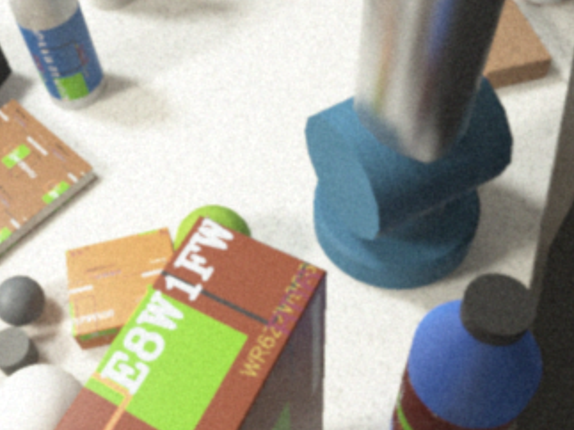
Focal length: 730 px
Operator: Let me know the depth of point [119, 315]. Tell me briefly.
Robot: I'd say 52.3 centimeters.
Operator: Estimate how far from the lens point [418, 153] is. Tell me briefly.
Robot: Close to 45.7 centimeters.
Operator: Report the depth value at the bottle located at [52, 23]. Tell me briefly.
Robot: Around 58.0 centimeters.
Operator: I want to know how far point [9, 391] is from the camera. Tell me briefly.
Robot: Around 45.5 centimeters.
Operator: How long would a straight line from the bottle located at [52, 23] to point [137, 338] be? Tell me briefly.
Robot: About 42.7 centimeters.
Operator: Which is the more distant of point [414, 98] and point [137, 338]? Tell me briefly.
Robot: Farther: point [414, 98]
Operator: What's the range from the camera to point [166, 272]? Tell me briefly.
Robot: 24.5 centimeters.
